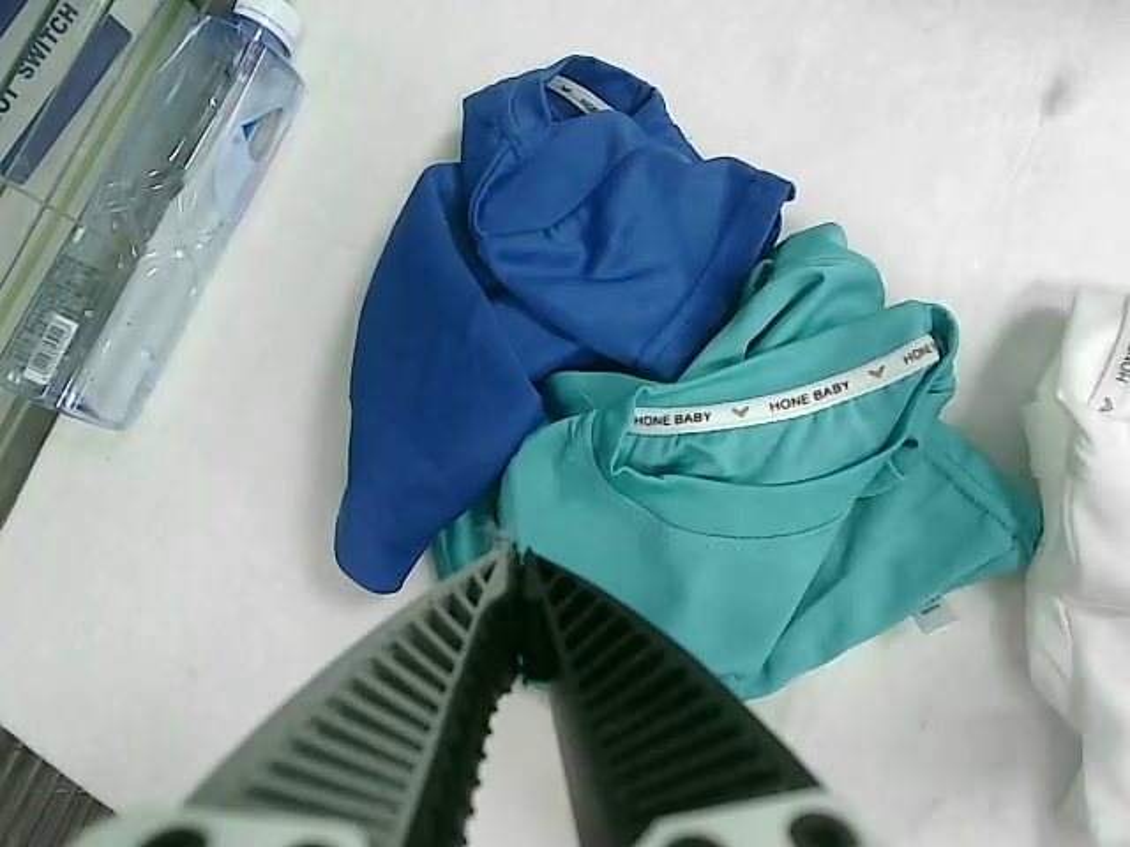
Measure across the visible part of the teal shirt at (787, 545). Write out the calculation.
Actual span ≈ 12.1 cm
Edge pixels: (696, 358), (839, 651)
Span in pixels = √((839 − 696)² + (651 − 358)²) = 326 px
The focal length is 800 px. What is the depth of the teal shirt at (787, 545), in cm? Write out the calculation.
Depth = focal length × actual span / span in pixels = 800 × 12.1 / 326 = 29.7 cm
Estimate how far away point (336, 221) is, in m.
0.411
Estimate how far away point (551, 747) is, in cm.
32.4
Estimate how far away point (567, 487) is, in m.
0.298
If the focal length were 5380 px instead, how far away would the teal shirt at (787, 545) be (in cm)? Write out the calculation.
Depth = focal length × actual span / span in pixels = 5380 × 12.1 / 326 = 199.7 cm
